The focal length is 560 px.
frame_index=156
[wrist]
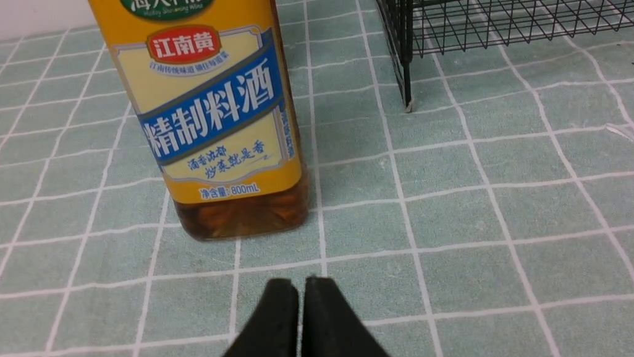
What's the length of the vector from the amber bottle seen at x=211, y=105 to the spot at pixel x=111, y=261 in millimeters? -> 125
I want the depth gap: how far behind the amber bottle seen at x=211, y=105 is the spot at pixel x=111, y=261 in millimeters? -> 63
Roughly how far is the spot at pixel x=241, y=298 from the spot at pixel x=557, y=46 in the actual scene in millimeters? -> 304
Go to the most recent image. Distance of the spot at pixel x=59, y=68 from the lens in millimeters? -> 503
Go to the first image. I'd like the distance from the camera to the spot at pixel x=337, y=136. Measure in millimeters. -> 379
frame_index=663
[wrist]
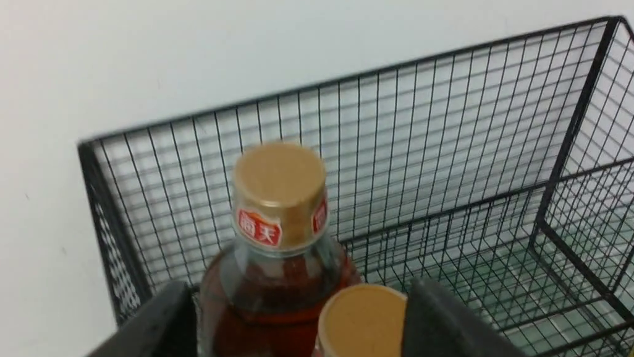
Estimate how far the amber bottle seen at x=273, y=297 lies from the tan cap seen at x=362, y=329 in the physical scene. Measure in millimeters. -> 50
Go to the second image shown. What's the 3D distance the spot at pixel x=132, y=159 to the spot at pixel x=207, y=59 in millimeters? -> 75
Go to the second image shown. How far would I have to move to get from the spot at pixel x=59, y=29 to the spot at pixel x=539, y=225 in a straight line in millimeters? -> 432
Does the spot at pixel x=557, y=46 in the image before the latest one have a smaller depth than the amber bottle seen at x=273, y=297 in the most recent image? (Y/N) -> N.
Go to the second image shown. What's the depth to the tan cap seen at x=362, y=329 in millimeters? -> 177
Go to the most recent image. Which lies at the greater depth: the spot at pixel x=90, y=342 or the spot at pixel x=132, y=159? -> spot at pixel x=90, y=342
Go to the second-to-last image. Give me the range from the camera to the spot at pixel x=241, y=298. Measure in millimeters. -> 289
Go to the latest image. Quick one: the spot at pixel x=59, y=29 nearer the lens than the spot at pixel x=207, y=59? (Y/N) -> Y.
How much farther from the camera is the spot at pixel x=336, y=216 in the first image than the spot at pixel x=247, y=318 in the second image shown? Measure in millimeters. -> 102
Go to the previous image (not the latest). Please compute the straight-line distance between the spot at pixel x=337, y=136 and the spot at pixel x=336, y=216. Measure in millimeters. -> 75
